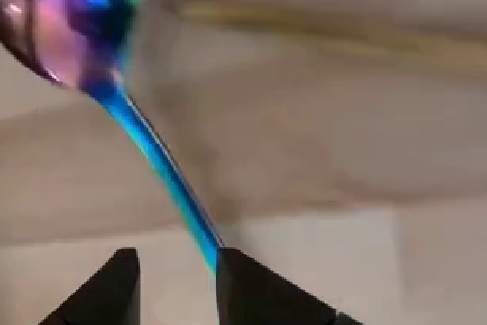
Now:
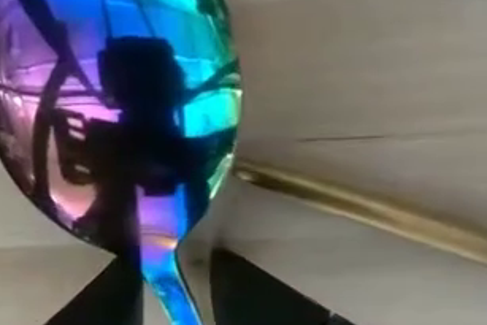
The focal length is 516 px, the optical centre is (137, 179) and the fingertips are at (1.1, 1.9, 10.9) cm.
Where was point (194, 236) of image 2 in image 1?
[152, 79]
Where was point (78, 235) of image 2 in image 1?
[60, 84]
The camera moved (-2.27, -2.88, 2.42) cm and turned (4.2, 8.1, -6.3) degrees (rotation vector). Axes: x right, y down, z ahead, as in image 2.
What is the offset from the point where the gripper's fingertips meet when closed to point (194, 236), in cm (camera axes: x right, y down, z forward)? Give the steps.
Match in image 1: (152, 79)
Lens distortion: small
With the camera's turn undone = (152, 79) rotated by (-4.2, -8.1, 6.3) degrees = (88, 116)
Parallax in y = 116 − 236 = -120 px
Pixels from centre = 116 − 179 = -63 px
Depth = (focal length × move down − pixels from centre × move ahead) / parallax = (516 × (-2.88) − (-63) × 2.42) / (-120) = (-1486.08 − (-152.46)) / (-120) = -1333.62 / (-120) = 11.1 cm
Right of the camera = (x − centre x) × depth / focal length = (194 − 137) × 11.1 / 516 = 1.2 cm
Down from the camera = (y − centre y) × depth / focal length = (236 − 179) × 11.1 / 516 = 1.2 cm
From the fingertips = (right, down, depth) − fingertips = (1.2, 1.2, 11.1) − (1.1, 1.9, 10.9) = (0.1, -0.7, 0.2) cm
Between the fingers? yes
